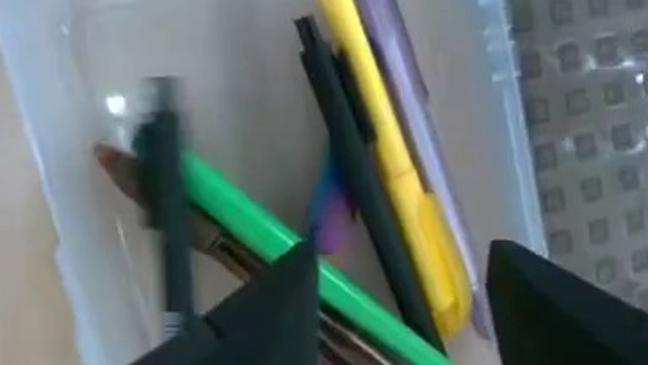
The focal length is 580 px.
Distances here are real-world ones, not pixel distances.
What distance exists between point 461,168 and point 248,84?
0.083 metres

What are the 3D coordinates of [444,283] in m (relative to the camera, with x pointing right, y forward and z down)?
(0.042, 0.200, 0.035)

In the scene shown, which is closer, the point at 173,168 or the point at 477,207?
the point at 173,168

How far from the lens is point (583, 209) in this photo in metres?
0.226

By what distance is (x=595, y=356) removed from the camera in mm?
66

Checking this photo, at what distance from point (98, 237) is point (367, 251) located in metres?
0.089

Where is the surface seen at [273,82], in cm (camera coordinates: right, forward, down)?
(-1.7, 20.0, -3.4)

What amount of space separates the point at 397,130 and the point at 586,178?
0.287ft

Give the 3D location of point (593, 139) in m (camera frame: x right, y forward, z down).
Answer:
(0.109, 0.225, -0.017)

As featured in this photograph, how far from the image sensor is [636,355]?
62mm

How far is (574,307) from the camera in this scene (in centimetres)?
7.5

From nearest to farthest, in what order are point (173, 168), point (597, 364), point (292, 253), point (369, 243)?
1. point (597, 364)
2. point (292, 253)
3. point (173, 168)
4. point (369, 243)

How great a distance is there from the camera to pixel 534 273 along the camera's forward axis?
0.287 ft

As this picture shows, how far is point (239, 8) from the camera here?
7.76 inches

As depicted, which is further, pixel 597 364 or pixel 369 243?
pixel 369 243

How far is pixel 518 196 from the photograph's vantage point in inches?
8.64

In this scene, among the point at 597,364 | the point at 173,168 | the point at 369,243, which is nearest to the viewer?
the point at 597,364

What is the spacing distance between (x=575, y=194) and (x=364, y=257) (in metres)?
0.092

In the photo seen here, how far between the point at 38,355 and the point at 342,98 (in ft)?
0.422

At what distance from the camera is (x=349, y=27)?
0.185 meters

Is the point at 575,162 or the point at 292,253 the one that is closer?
the point at 292,253

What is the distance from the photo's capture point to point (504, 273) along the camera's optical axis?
0.094 meters

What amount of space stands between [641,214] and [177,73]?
0.191 meters
